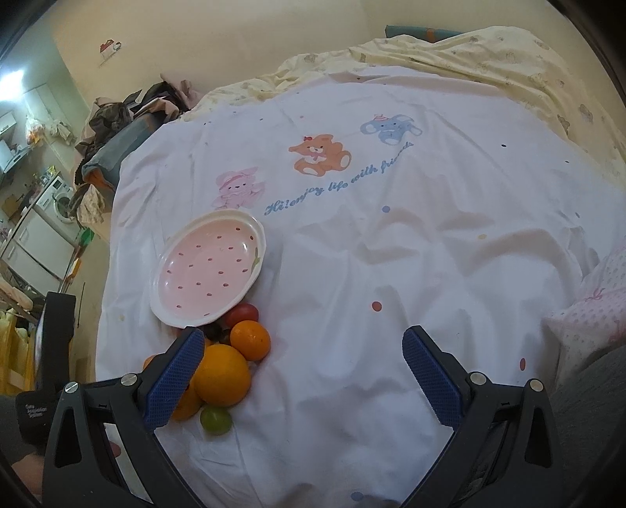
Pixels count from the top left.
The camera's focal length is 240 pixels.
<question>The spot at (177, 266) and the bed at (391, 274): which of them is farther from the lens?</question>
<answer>That's the spot at (177, 266).</answer>
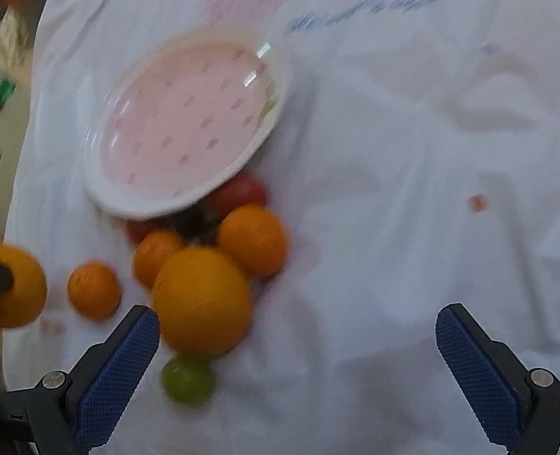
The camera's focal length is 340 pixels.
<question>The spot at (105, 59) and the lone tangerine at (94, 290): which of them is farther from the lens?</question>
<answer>That's the spot at (105, 59).</answer>
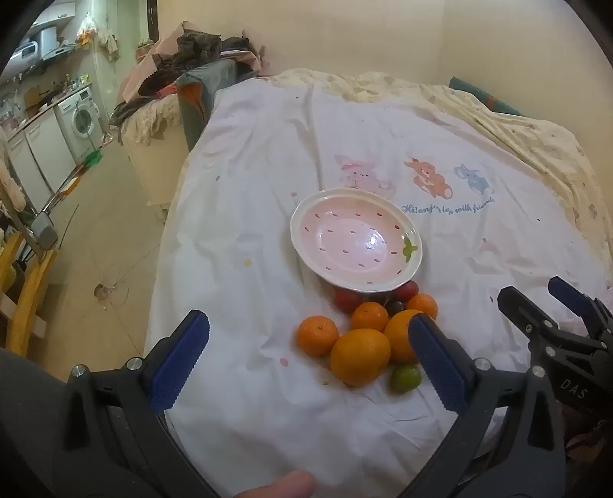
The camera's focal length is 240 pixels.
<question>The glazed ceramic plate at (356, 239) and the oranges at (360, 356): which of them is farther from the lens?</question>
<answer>That's the glazed ceramic plate.</answer>
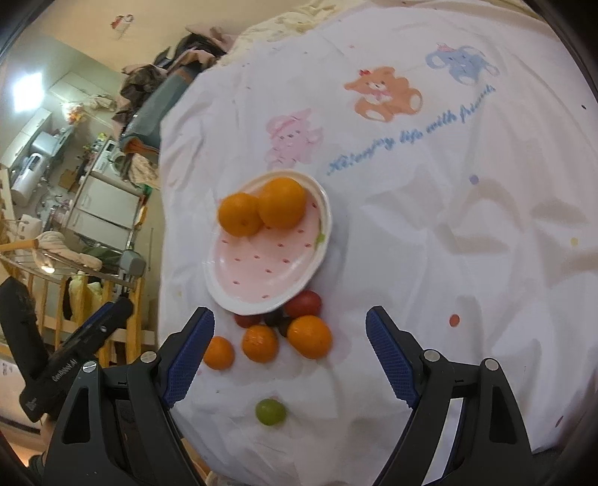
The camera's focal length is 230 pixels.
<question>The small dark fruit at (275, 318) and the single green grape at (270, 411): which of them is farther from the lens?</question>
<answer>That's the small dark fruit.</answer>
